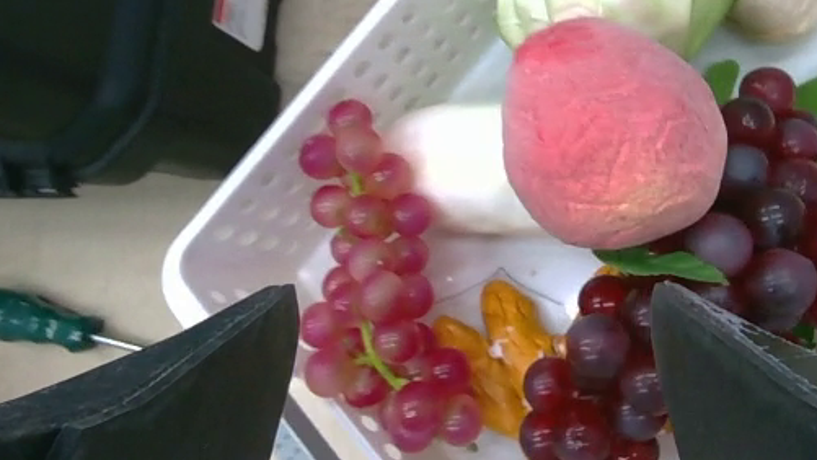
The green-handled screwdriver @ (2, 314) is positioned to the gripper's left.
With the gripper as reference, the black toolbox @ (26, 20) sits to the left.
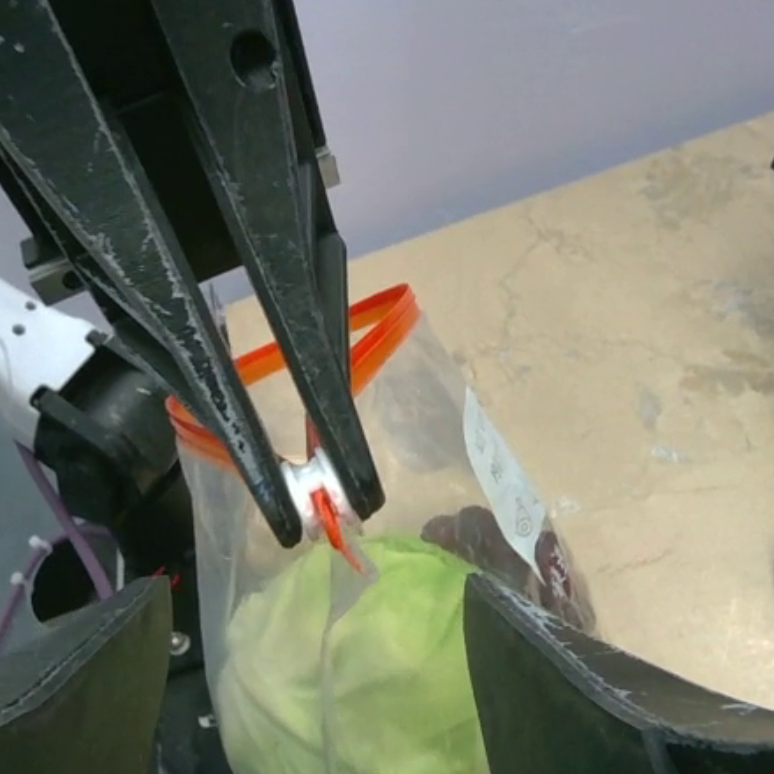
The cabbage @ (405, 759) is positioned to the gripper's right.
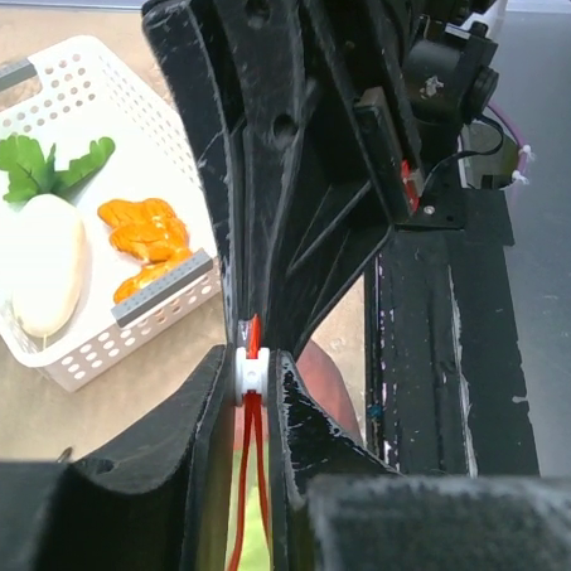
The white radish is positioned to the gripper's left.
